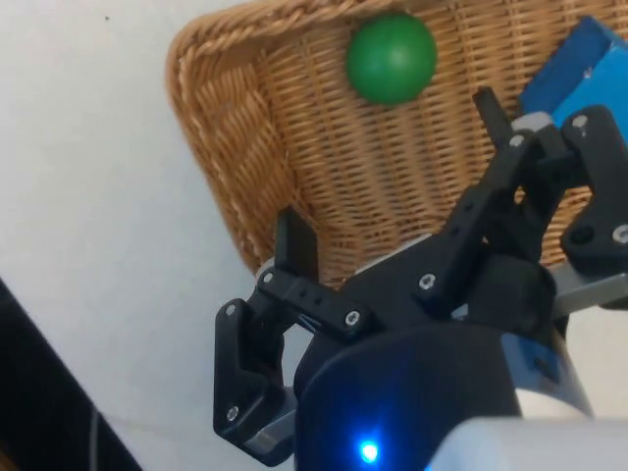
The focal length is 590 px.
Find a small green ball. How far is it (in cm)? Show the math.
Position in the image: (391, 56)
Edges: (345, 59), (437, 59)
Span in the image = 437 − 345 = 92 px
Physical span ≈ 4.5 cm
Depth = focal length × physical span / span in the image = 590 × 4.5 / 92 = 28.9 cm
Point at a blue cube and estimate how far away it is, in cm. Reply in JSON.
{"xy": [574, 61], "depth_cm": 27.8}
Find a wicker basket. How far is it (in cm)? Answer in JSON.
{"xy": [235, 156], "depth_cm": 32.1}
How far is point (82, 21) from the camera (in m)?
0.341
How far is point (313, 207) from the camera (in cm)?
37.6
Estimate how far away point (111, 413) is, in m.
0.555
